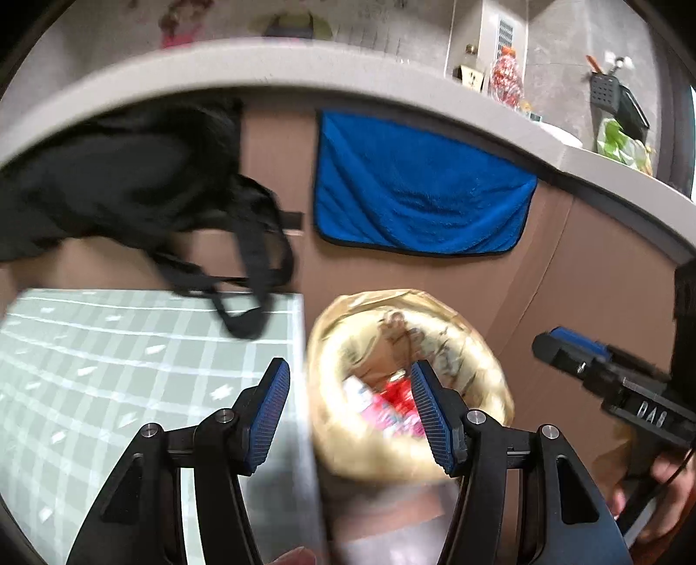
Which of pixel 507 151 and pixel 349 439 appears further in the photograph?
pixel 507 151

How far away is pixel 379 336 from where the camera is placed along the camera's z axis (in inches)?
14.13

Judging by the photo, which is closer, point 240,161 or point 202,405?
point 202,405

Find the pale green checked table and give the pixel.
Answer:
[109, 348]

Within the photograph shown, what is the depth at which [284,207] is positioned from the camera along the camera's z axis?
316mm

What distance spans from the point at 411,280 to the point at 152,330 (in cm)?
38.2

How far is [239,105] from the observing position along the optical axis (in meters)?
0.227

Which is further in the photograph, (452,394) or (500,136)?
(500,136)

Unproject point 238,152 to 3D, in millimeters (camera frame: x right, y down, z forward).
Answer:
(-127, -163, 257)

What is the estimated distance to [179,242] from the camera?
0.308 metres

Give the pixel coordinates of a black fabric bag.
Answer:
(131, 183)

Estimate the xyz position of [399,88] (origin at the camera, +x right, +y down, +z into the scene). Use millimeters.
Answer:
(57, -232, 232)

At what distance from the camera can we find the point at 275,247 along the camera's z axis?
30.5 cm

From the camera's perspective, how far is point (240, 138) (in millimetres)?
254

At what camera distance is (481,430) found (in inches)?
2.64

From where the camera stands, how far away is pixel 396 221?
342mm

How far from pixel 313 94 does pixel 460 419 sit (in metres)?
0.325

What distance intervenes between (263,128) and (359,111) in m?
0.114

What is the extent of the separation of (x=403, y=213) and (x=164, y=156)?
1.013ft
